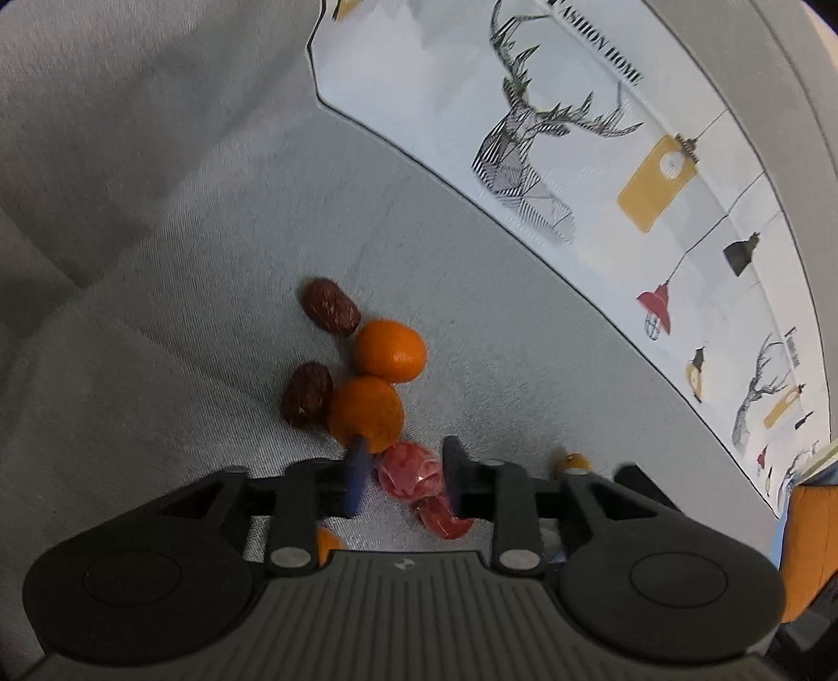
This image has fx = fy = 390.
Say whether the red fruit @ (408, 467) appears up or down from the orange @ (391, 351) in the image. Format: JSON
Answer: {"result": "down"}
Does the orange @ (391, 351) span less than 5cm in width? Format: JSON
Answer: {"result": true}
